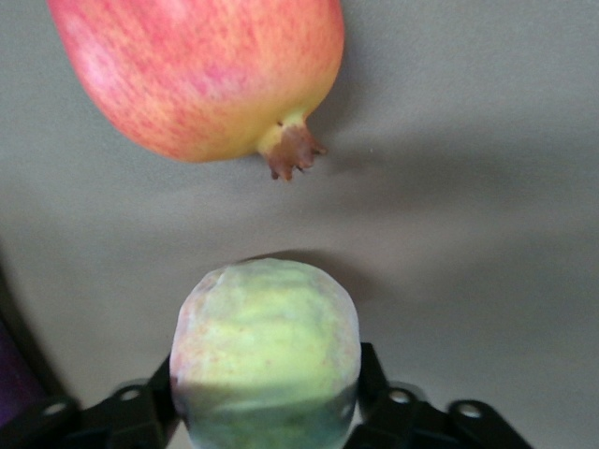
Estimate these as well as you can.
From this vantage point, how far off is the peach near (267, 351)?
1. 45.7 cm
2. 11.0 cm
3. 5.4 cm
4. 22.4 cm
=> 2
From this vantage point, how far off is the pomegranate near (201, 70)?
1. 17.8 cm
2. 8.5 cm
=> 2
From this vantage point, how far off is the point at (272, 435)?
1. 4.2 cm
2. 6.7 cm
3. 10.7 cm
=> 3
From this vantage point, how far off is the point at (401, 92)?
1. 13.7 cm
2. 8.2 cm
=> 1
